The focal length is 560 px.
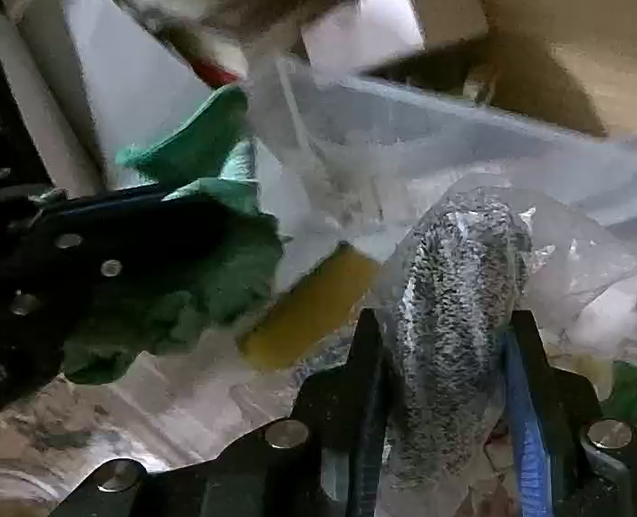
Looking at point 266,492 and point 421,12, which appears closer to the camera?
point 266,492

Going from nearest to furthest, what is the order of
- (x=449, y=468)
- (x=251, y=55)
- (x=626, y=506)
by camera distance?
(x=626, y=506)
(x=449, y=468)
(x=251, y=55)

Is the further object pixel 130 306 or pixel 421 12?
pixel 421 12

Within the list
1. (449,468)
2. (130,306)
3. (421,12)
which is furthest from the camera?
(421,12)

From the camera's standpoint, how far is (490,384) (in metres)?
0.106

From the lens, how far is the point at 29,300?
11.2cm

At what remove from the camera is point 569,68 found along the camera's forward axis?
0.268 metres

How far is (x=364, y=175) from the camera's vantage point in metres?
0.278

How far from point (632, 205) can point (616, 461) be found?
0.497ft

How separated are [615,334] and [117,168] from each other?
264 millimetres

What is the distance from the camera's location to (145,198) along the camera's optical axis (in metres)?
0.152

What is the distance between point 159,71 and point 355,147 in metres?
0.115

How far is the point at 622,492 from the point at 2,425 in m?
0.285

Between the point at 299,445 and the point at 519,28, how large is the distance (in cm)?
26.8

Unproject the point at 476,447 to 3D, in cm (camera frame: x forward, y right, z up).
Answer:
(11.3, 3.2, -4.2)

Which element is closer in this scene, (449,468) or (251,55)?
(449,468)

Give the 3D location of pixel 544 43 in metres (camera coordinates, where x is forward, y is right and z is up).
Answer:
(0.268, 0.119, 0.116)

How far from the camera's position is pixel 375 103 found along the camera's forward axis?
0.231 m

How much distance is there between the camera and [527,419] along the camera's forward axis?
8.5cm

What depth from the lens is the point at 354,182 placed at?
0.282 m

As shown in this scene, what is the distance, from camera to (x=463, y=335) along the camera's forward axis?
10.5 cm

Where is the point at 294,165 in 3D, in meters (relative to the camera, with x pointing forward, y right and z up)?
(0.277, -0.013, 0.046)
